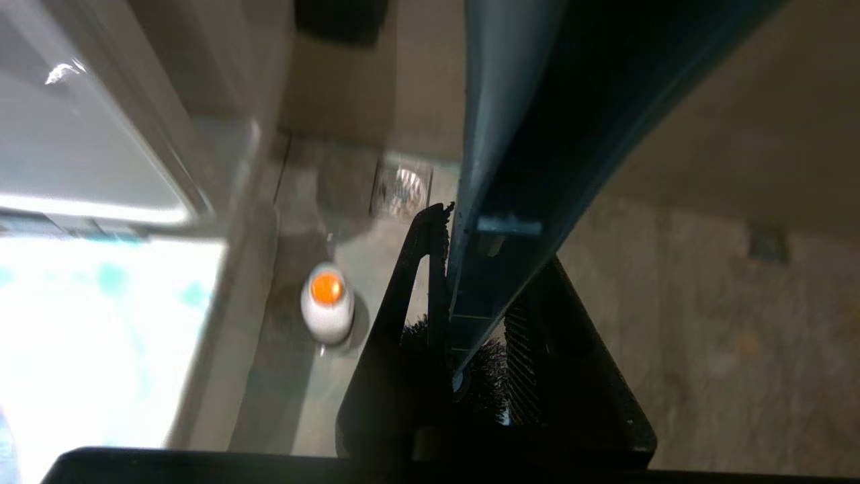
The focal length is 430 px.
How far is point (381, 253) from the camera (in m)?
0.722
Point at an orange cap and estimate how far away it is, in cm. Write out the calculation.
Location: (326, 284)
Edge pixels: (310, 288), (343, 288)
Apparent span = 343 - 310 = 33 px
True span ≈ 3.5 cm
Distance from the camera = focal length × true span / apparent span = 430 × 3.5 / 33 = 45.6 cm
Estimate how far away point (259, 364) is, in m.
0.634
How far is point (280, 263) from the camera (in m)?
0.693
